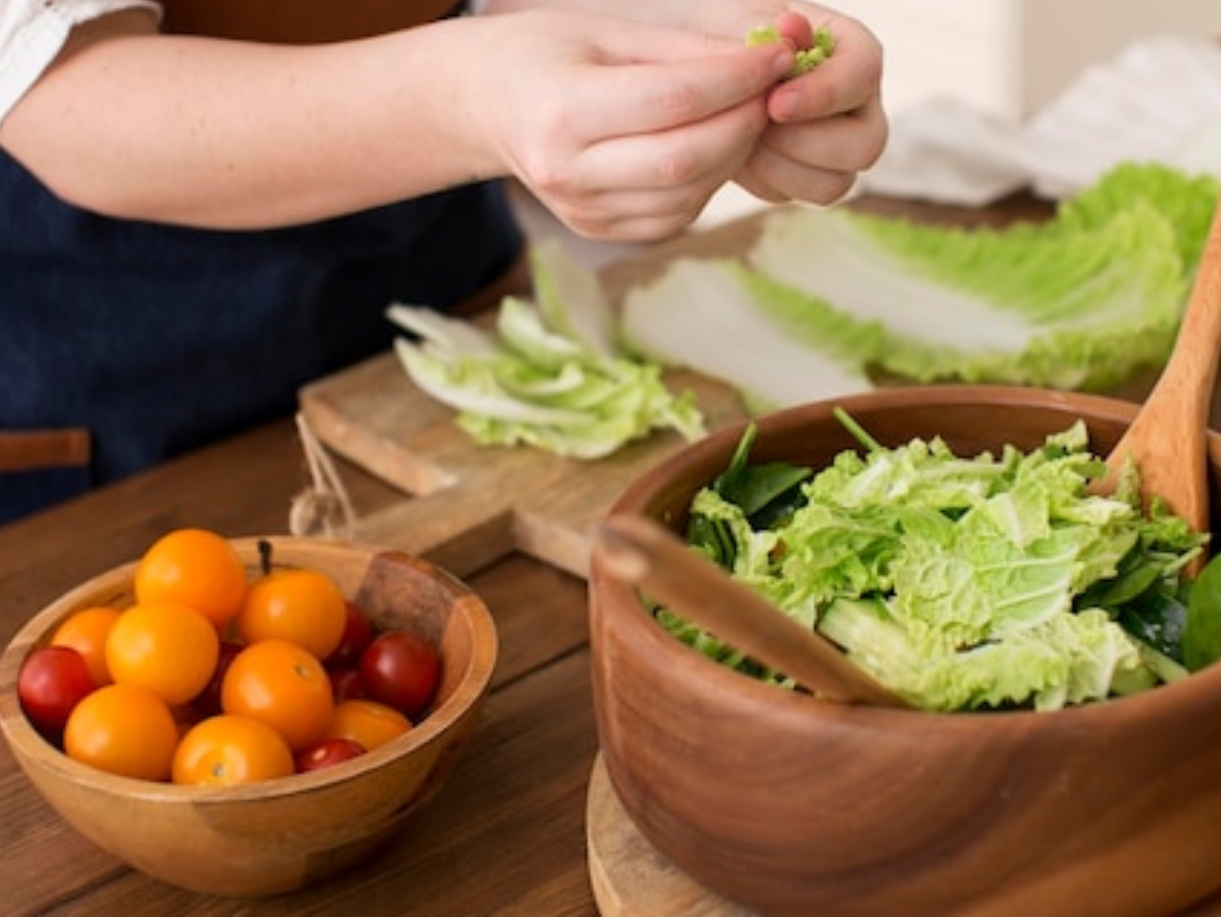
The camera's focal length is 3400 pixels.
7.6 cm of clearance, enough for the wooden bowl of tomatoes at (245, 706)?
Nope.

How long is the orange cherry tomato at (230, 752) in actual size?
About 3.7 cm.

How far does the orange cherry tomato at (230, 752) lie from the point of view of this shot?
About 107.3 cm.

What gripper opening do I need for the yellow cherry tomato at (121, 732)?
About 3.6 cm.

